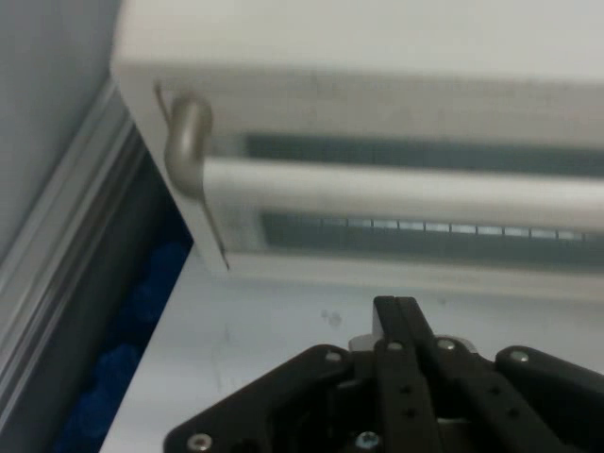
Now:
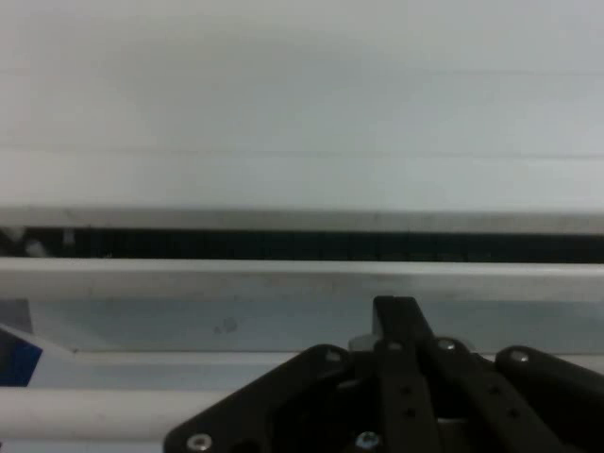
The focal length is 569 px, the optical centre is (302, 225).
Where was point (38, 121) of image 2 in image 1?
[286, 17]
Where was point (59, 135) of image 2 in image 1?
[302, 26]
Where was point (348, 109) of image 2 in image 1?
[505, 14]
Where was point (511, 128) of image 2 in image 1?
out of view
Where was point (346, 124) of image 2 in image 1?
[504, 23]
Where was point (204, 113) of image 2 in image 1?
[400, 14]
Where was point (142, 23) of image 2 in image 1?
out of view
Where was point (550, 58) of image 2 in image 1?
out of view
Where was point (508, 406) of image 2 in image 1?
on the gripper
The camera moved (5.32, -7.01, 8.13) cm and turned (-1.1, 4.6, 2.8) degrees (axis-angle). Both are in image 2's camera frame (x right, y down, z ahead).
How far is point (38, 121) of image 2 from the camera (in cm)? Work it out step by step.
Same point in image 1: (286, 17)
Lens distortion: small
Corrected for the turn = (286, 17) rotated by (1.1, -4.6, -2.8) degrees = (229, 5)
Disparity in x = 229 - 38 = 191 px
Pixels from centre = 229 - 302 = -73 px
Depth = (focal length * move right - pixels from centre * move ahead) / disparity = (569 * 5.32 - (-73) * 8.13) / 191 = (3027.08 - (-593.49)) / 191 = 3620.57 / 191 = 19.0 cm
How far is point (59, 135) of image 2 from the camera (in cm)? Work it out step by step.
Same point in image 1: (302, 26)
Lens distortion: small
Corrected for the turn = (302, 26) rotated by (1.1, -4.6, -2.8) degrees = (246, 14)
Disparity in x = 246 - 59 = 187 px
Pixels from centre = 246 - 302 = -56 px
Depth = (focal length * move right - pixels from centre * move ahead) / disparity = (569 * 5.32 - (-56) * 8.13) / 187 = (3027.08 - (-455.28)) / 187 = 3482.36 / 187 = 18.6 cm
